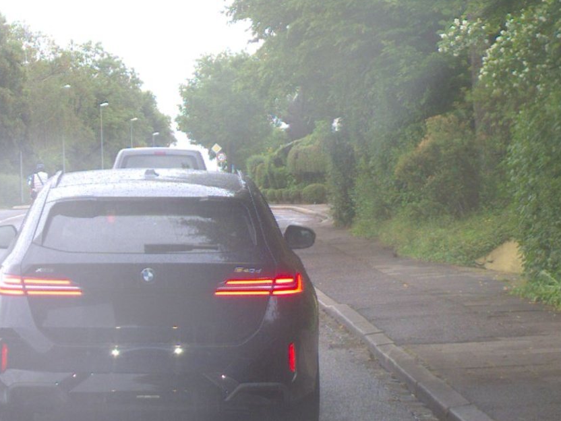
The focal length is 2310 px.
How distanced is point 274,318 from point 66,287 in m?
1.06

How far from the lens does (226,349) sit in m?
11.7

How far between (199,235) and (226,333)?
1.68 ft

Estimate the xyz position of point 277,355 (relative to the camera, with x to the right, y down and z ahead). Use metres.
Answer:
(-0.02, 0.73, 11.71)

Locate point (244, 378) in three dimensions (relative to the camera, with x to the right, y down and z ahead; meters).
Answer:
(-0.18, 0.85, 11.72)

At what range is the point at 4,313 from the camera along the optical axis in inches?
458

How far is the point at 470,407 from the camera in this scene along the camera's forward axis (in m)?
14.0

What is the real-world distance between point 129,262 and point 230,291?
533 millimetres

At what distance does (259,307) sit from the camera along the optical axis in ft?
38.4

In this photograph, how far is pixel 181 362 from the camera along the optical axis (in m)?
11.6

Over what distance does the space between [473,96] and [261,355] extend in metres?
25.9

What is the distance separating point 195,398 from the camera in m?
11.6

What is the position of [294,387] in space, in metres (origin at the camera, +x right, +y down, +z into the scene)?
(0.07, 0.89, 11.74)

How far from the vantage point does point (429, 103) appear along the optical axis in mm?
37754

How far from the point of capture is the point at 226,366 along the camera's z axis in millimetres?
11616

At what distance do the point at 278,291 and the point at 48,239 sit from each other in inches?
46.8

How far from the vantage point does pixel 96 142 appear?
11.7 m

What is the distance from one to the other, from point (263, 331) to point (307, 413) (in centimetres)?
47
